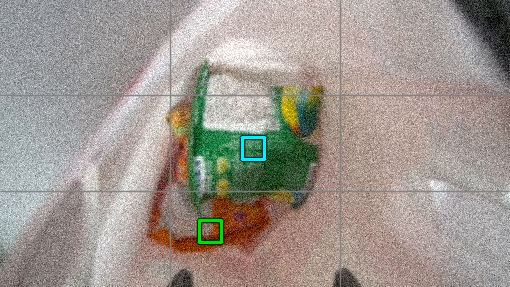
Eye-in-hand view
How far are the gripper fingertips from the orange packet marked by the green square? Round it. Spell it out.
Twenty-two centimetres
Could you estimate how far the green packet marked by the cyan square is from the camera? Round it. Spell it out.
Twenty-nine centimetres
